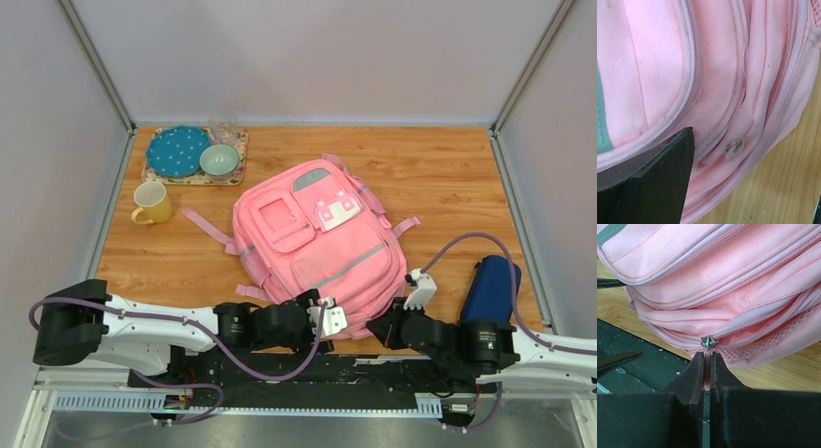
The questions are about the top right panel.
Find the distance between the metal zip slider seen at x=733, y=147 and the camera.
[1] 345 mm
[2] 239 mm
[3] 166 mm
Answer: [3]
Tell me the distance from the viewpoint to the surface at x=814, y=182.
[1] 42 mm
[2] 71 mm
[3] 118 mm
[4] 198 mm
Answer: [4]
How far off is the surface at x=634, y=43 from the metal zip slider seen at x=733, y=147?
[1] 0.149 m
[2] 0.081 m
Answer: [2]
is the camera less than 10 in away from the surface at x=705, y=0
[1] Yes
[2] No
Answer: [1]
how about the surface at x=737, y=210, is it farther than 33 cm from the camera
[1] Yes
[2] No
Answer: [2]
